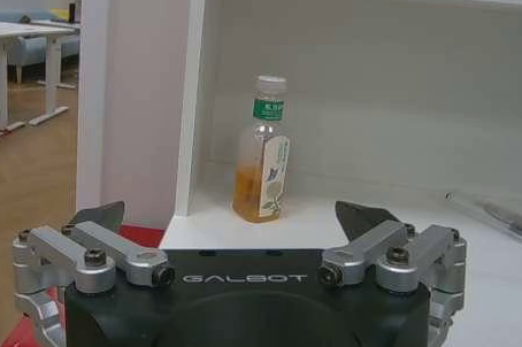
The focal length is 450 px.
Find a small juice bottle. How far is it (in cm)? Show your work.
Pixel: (263, 145)
Edges: (255, 222), (272, 76)
Apparent size = √((272 − 255)² + (222 − 76)²) = 147 px
True size ≈ 20.6 cm
Distance = focal length × true size / apparent size = 450 × 20.6 / 147 = 63.1 cm
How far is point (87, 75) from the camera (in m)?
0.865
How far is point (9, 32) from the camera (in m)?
3.197
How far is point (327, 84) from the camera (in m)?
0.811
